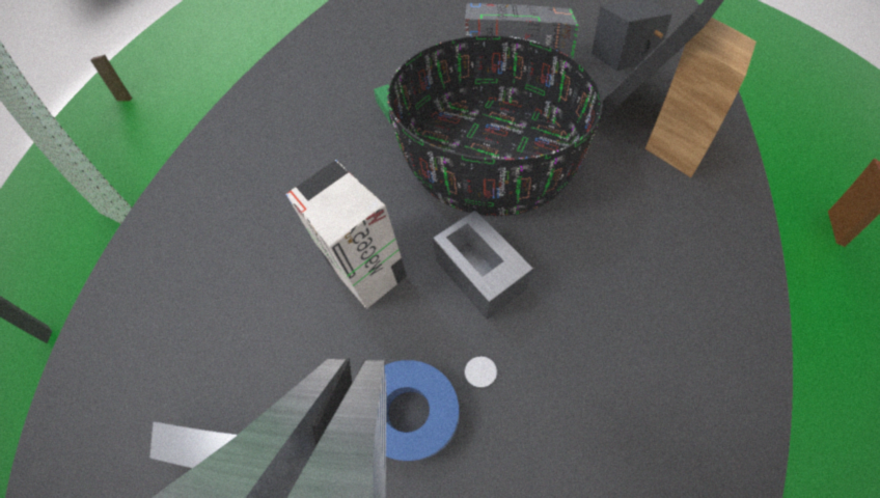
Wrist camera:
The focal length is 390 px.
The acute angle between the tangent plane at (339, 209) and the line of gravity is 90°.
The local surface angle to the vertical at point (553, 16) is 90°.
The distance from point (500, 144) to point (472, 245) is 13.3 cm.
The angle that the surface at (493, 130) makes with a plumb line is 90°.
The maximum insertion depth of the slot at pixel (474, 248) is 2.9 cm.
